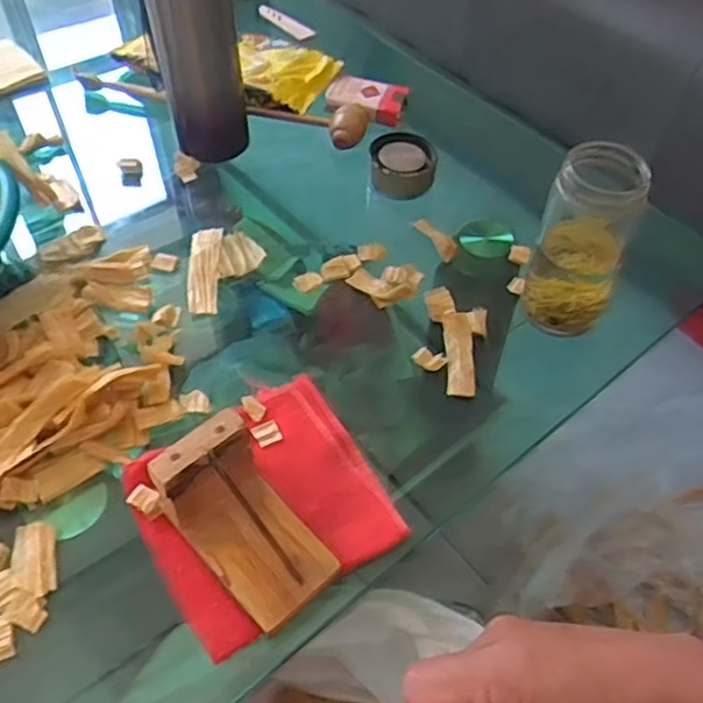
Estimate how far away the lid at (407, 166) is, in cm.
69.0
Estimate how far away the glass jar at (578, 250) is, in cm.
55.7
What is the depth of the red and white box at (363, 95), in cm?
76.6
